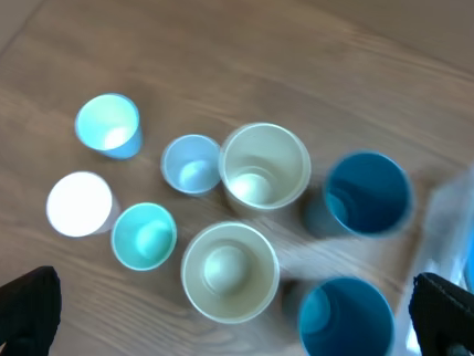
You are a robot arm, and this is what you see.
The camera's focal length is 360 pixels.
From the camera's perspective, is 'to the left of the beige cup @ (x=229, y=263)' a wrong description of where the dark blue cup @ (x=361, y=202) is? Answer: yes
Printed on a clear overhead transparency and flipped over, which side of the dark blue cup @ (x=361, y=202) would the beige cup @ (x=229, y=263) show up on, right or left? Answer: right
